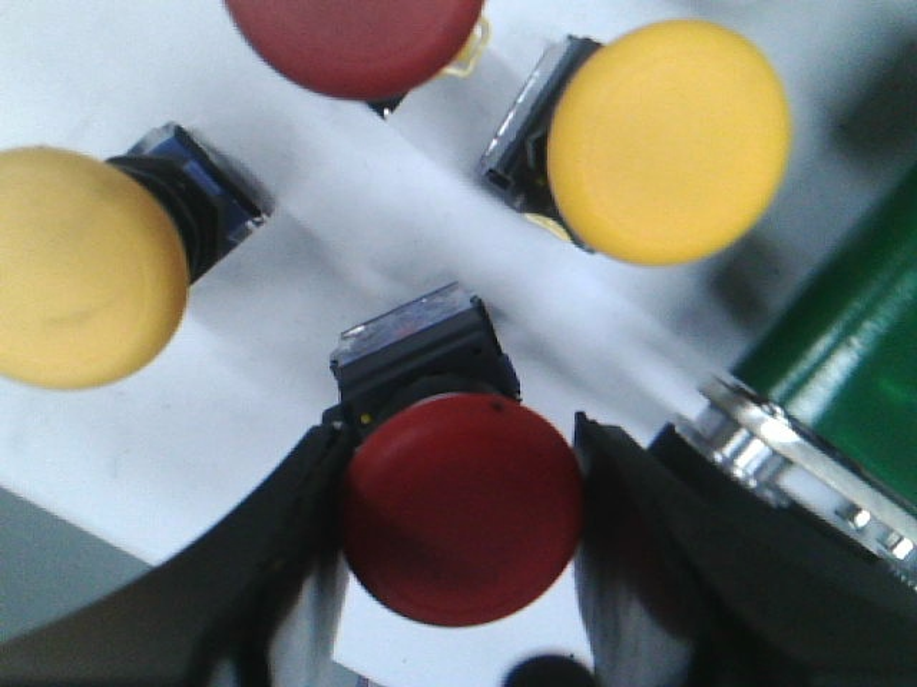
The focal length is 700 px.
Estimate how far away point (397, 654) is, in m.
0.220
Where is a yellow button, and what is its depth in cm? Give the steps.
Location: (669, 136)
Edges: (549, 142), (790, 142)
Apparent size = 790 - 549 = 241 px
Actual size ≈ 3.8 cm
Depth = focal length * actual size / apparent size = 700 * 3.8 / 241 = 11.0 cm
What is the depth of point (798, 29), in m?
0.183
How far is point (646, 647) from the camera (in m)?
0.087
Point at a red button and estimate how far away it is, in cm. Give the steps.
Location: (463, 490)
Edges: (344, 510), (581, 510)
Apparent size = 581 - 344 = 237 px
Actual size ≈ 3.6 cm
Depth = focal length * actual size / apparent size = 700 * 3.6 / 237 = 10.6 cm
